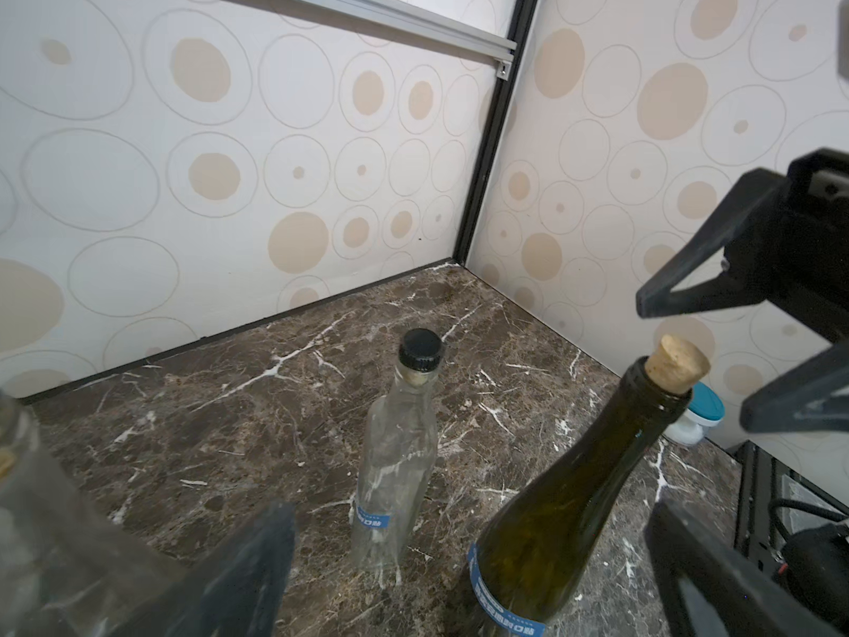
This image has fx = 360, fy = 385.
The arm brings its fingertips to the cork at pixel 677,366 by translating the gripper nine centimetres right, zero centimetres up and six centimetres forward.
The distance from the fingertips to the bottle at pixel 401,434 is seventeen centimetres.
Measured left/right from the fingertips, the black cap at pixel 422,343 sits three centimetres left.
